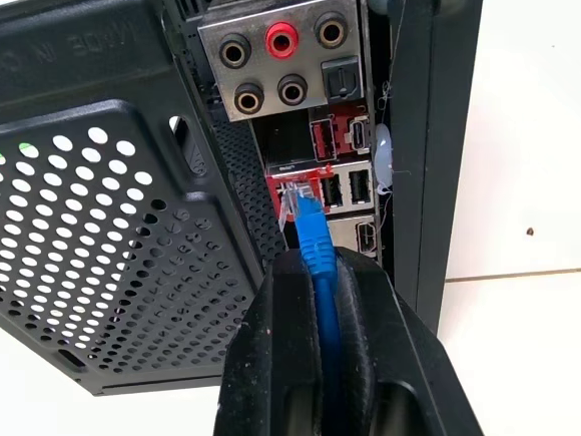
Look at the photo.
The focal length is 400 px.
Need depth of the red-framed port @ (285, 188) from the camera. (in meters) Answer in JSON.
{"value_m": 0.125}
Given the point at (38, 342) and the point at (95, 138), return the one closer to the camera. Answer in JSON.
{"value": "point at (95, 138)"}
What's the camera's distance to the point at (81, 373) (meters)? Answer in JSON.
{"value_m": 0.197}
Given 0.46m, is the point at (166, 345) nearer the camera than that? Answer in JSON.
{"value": true}
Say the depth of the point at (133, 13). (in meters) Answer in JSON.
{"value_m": 0.088}
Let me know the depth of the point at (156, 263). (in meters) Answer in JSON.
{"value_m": 0.144}
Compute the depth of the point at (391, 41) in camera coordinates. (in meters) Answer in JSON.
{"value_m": 0.097}
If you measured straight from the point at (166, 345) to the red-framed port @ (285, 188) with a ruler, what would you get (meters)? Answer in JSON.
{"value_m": 0.110}
